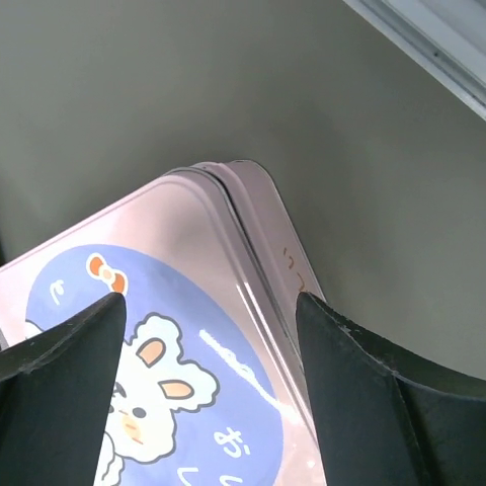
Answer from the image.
Q: Range to the lid at (481, 48)? Answer in a sentence.
A: It's about 170 millimeters away.
Q: Could you tell me how far to the left or right the lid at (481, 48) is from the fingers? Tell me briefly.
A: Probably 117 millimeters right.
